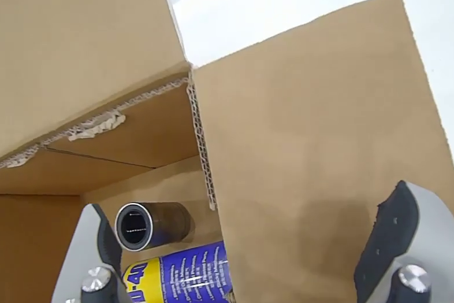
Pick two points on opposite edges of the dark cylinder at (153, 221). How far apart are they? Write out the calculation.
Physical size ~ 4.7 cm
Edge pixels: (153, 202), (154, 247)
Apparent size = sqrt((154 - 153)**2 + (247 - 202)**2) = 45 px
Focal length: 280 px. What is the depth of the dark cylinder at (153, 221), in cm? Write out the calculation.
Depth = focal length * physical size / apparent size = 280 * 4.7 / 45 = 29.2 cm
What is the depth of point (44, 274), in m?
0.34
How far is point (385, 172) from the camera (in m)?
0.14
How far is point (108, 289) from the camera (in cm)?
7.9
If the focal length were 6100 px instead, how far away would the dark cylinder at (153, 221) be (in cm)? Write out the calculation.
Depth = focal length * physical size / apparent size = 6100 * 4.7 / 45 = 637.1 cm
